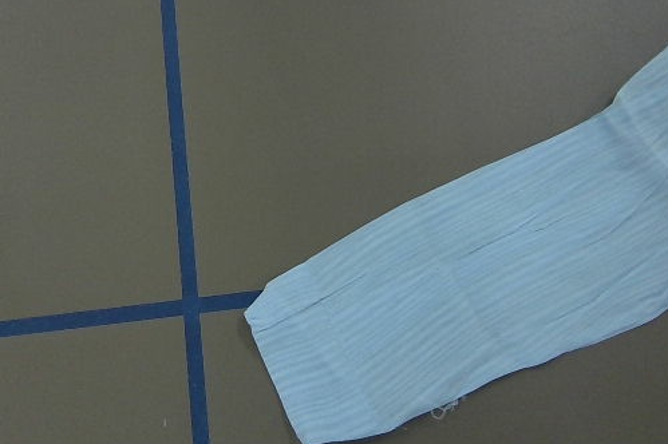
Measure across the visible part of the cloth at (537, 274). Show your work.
Actual size ~ 12.8 cm
Edge pixels: (474, 171), (580, 345)
Apparent size = sqrt((580 - 474)**2 + (345 - 171)**2) = 204 px
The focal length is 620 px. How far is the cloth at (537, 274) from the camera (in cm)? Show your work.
Depth = focal length * actual size / apparent size = 620 * 12.8 / 204 = 38.9 cm
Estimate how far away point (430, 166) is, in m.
0.424
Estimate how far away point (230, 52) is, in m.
0.441
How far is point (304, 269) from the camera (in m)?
0.401
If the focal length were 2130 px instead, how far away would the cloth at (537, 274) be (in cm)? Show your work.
Depth = focal length * actual size / apparent size = 2130 * 12.8 / 204 = 133.6 cm
